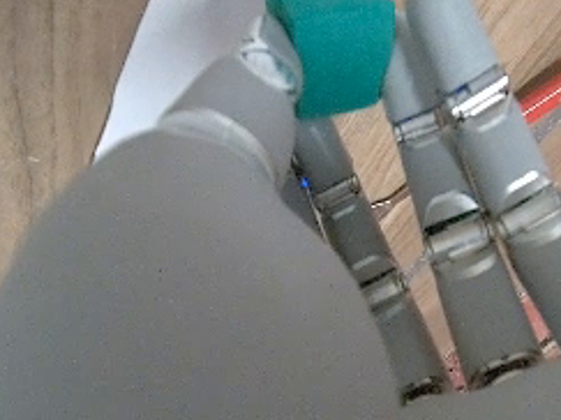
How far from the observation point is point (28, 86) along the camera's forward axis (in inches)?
7.35

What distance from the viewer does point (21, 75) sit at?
0.183 meters

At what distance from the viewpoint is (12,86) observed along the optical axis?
185 mm

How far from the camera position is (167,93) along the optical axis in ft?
0.670

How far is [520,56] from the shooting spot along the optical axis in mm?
260

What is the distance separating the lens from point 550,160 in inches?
14.10

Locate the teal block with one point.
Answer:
(333, 31)

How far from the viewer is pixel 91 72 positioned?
190 millimetres
